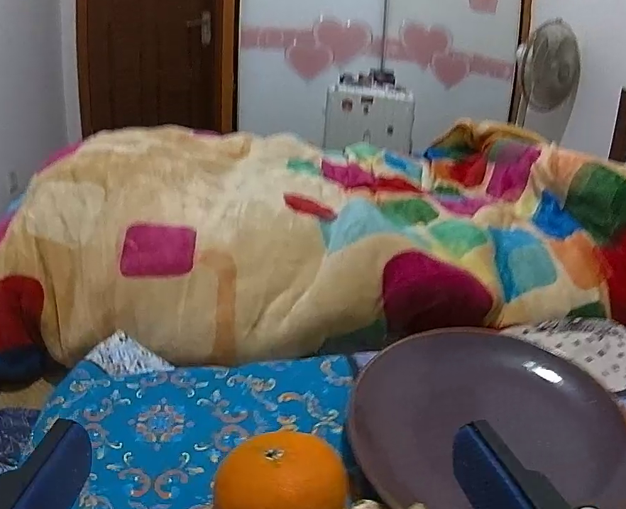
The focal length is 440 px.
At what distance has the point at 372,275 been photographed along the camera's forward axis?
47.6 cm

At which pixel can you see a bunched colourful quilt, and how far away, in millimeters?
(306, 240), 552 millimeters

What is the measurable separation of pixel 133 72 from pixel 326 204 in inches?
84.88

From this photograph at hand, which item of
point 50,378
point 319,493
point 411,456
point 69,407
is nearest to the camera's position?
point 319,493

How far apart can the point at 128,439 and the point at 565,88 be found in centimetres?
203.2

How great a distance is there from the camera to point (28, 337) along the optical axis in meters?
0.47

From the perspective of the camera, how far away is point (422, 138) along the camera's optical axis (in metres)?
2.11

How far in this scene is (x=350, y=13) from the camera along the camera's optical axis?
183.1 cm

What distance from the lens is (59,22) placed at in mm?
2016

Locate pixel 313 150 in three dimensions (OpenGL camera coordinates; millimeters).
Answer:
(3, 242, -1001)

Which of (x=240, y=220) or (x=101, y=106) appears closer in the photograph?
(x=240, y=220)

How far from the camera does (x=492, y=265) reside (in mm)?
568

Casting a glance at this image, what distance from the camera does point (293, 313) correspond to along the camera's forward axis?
46.3cm

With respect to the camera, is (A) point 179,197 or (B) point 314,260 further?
(A) point 179,197

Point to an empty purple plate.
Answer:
(491, 431)

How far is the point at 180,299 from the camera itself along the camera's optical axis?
0.46 m

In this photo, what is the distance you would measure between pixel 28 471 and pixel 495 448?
0.11m

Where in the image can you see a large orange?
(282, 492)

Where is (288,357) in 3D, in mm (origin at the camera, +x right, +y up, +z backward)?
(-26, -110, -460)

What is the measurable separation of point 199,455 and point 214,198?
45.6 cm
